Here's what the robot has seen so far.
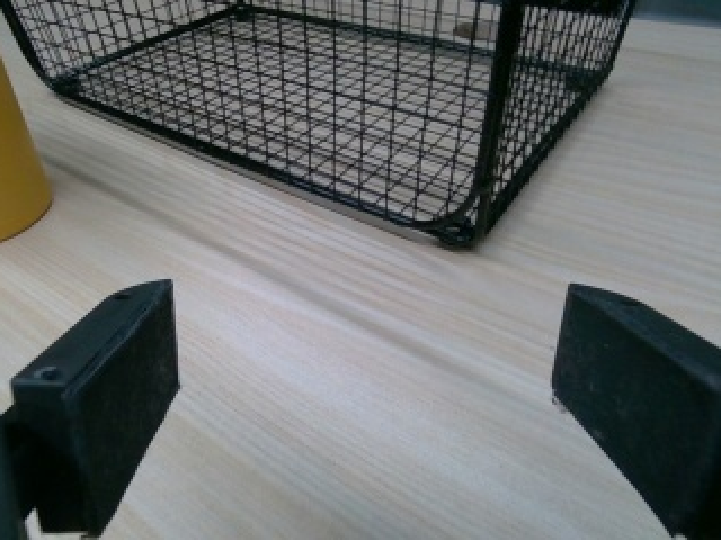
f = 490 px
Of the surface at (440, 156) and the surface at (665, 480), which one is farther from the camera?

surface at (440, 156)

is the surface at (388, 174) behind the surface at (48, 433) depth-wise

Yep

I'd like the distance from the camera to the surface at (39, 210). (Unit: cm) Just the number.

22

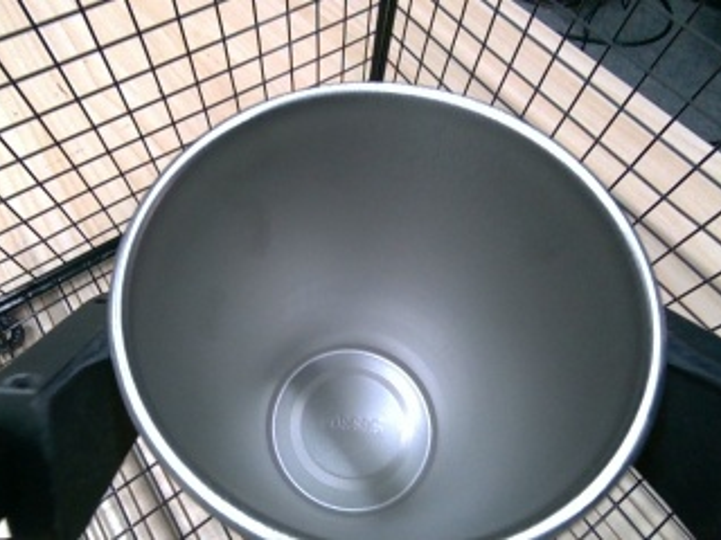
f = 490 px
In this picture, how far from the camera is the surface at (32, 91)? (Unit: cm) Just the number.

24

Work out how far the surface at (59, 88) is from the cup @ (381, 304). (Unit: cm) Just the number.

23

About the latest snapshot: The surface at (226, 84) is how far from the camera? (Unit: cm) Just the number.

26

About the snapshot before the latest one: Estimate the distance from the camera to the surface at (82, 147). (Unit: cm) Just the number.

27

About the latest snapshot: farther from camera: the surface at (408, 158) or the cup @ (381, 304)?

cup @ (381, 304)

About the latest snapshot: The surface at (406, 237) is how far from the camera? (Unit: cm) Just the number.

11

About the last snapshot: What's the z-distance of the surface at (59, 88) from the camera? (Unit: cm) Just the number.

24

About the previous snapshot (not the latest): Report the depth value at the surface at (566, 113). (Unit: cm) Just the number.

28

